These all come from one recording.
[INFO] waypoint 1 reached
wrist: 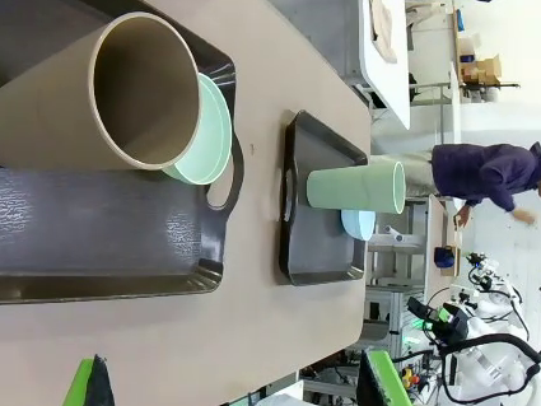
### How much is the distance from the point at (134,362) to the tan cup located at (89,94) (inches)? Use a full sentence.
The Euclidean distance from the point at (134,362) to the tan cup located at (89,94) measures 12.8 inches.

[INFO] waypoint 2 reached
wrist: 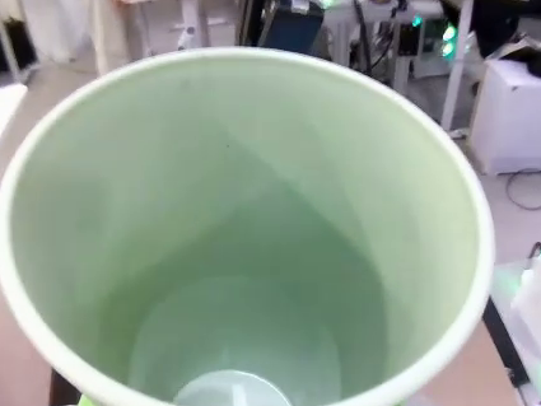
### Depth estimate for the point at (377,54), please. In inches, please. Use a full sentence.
The point at (377,54) lies at roughly 81.0 inches from the camera.

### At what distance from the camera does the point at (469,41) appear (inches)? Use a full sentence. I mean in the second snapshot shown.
Judging by eye, the point at (469,41) is 94.5 inches from the camera.

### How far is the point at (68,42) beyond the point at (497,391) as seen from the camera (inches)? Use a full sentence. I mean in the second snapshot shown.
The point at (68,42) sits deeper in the scene than the point at (497,391), by 109.5 inches.

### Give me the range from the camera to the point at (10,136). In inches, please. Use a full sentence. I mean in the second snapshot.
Along the camera's viewing axis, the point at (10,136) is 98.1 inches out.

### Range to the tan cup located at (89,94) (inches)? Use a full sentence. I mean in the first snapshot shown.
The estimated depth of the tan cup located at (89,94) from the camera is 8.2 inches.

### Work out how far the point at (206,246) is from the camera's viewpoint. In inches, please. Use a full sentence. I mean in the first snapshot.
The distance between the camera and the point at (206,246) comes out to 21.3 inches.

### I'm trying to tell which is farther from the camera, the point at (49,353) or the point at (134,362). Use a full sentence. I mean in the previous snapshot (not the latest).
Comparing how far the point at (49,353) and the point at (134,362) are from the camera, the farther is the point at (134,362).

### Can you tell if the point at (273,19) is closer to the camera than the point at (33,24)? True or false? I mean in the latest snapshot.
true

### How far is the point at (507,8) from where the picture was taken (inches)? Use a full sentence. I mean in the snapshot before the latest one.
Seen from the camera, the point at (507,8) lies at a depth of 161.6 inches.

